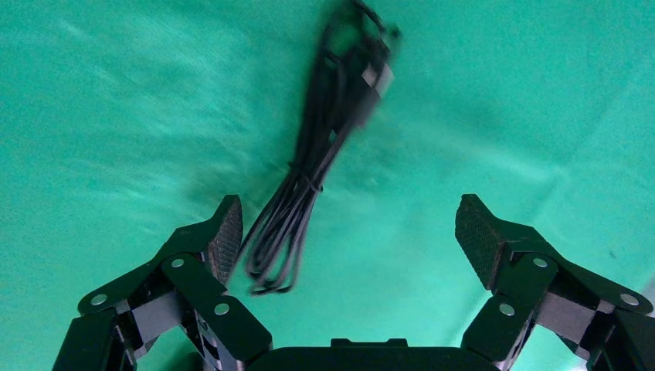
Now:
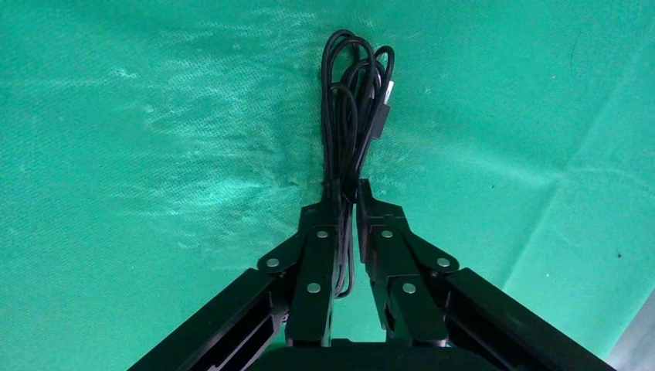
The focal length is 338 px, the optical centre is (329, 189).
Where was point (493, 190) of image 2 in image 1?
[489, 184]
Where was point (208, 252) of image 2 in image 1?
hidden
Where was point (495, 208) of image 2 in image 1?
[490, 203]
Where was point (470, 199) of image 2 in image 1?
[464, 192]
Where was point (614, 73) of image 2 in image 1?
[629, 62]
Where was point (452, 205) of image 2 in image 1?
[445, 198]
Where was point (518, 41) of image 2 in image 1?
[529, 20]
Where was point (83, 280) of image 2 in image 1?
[33, 266]
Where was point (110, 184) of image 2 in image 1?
[62, 160]
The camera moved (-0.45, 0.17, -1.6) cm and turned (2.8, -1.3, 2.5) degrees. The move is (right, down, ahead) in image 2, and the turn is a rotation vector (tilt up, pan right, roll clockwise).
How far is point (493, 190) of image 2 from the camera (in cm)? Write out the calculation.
Match in image 1: (489, 184)
Lens distortion: small
With the camera's turn undone = (489, 184) rotated by (-2.8, 1.3, -2.5) degrees = (498, 193)
Shift in x = 498 - 493 = 5 px, too small to triangulate
Depth ≈ 20.1 cm
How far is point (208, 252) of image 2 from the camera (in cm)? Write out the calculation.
Match in image 1: hidden, so can't triangulate
Depth ≈ 17.5 cm
